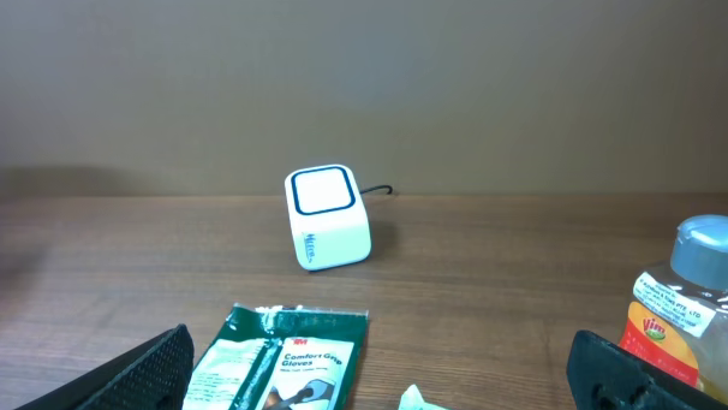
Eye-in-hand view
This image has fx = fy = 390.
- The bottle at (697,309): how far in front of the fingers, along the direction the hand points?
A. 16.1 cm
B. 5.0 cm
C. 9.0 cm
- C
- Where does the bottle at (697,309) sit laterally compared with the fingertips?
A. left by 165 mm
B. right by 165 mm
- B
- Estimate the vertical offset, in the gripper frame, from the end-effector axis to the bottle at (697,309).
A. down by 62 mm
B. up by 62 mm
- A
